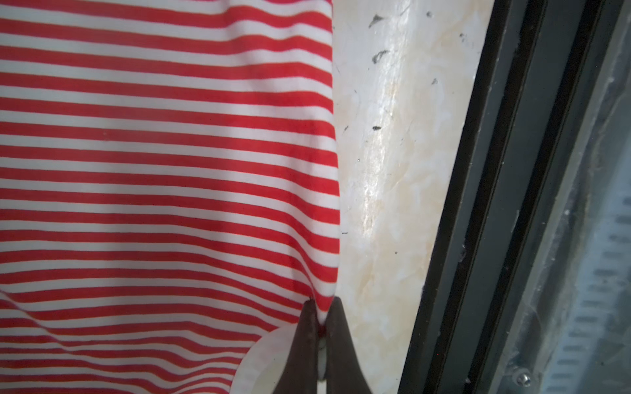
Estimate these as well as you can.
Query: Measure how far point [331, 340] and point [235, 293] are from each other. Answer in mm. Roughly is fine. Answer in JSON.
Result: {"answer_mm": 70}
Query: hey which is further back, point [331, 340] or point [351, 155]
Answer in JSON.
Result: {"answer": "point [351, 155]"}
Query: Estimate the distance between the camera and point [235, 293]. Answer in mm. Roughly is fine. Answer in JSON.
Result: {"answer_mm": 121}
Query: How far off is point [224, 193] from point [391, 253]? Answer in mm. Roughly is fine. Answer in JSON.
Result: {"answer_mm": 97}
Query: What's the depth of point [391, 253] in this frame? Answer in mm. Roughly is fine. Answer in JSON.
Result: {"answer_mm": 129}
Query: What's the distance to point [505, 248] from the camera position? Answer in mm. Roughly is fine. Answer in JSON.
Result: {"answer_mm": 133}
Query: depth from camera for point [510, 255]
Answer in mm. Roughly is fine. Answer in JSON.
Result: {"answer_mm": 135}
